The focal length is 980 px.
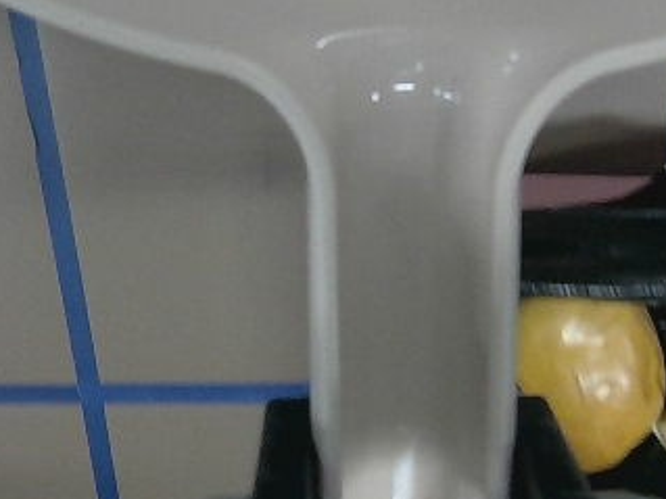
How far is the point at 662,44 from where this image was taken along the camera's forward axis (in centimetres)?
13.9

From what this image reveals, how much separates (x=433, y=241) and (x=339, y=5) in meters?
0.048

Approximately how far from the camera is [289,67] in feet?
0.486

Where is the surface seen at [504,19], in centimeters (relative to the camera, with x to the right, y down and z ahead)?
(2.8, -3.8, 15.9)

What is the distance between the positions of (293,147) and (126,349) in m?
0.114

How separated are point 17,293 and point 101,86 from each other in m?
0.097

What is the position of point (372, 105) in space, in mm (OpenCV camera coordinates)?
(6, -22, 151)

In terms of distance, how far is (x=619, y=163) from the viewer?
1.178ft

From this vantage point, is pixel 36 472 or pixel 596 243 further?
pixel 36 472

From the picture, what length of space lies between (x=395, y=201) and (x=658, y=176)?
231mm

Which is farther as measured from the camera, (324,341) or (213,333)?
(213,333)

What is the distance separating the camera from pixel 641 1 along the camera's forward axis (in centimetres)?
15.5

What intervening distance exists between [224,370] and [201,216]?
7.0 centimetres

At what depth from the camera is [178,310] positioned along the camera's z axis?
39.7 centimetres

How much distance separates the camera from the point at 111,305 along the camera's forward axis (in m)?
0.398

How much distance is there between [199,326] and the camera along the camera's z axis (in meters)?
0.400

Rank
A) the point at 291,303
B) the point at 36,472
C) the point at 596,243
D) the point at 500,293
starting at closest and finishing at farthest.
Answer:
the point at 500,293 → the point at 596,243 → the point at 291,303 → the point at 36,472

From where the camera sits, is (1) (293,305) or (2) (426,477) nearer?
(2) (426,477)

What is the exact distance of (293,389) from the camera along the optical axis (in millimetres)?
409

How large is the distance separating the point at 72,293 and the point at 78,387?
1.77 inches

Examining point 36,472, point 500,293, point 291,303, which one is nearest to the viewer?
point 500,293

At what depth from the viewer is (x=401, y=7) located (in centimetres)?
16.7

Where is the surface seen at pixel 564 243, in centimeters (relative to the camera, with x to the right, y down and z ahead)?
(7.9, -0.2, 33.5)
